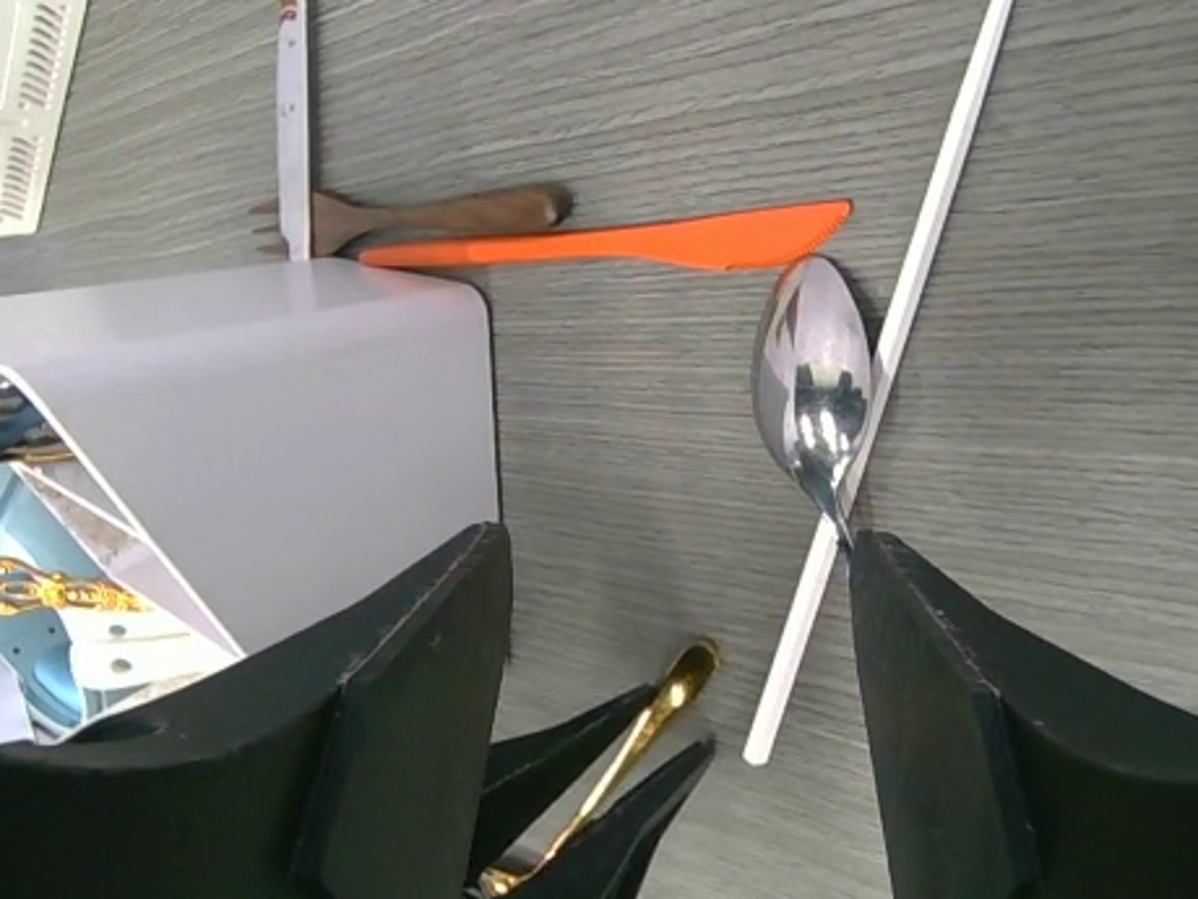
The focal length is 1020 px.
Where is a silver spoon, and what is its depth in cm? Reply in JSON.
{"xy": [813, 376], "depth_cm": 24.2}
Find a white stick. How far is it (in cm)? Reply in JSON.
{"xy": [946, 173], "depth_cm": 21.4}
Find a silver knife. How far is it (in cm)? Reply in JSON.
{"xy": [292, 6], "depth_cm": 34.1}
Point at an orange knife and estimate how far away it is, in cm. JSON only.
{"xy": [774, 238], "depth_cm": 24.7}
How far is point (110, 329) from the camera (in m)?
0.250
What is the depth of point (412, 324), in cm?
29.8
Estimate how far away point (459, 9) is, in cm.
29.6
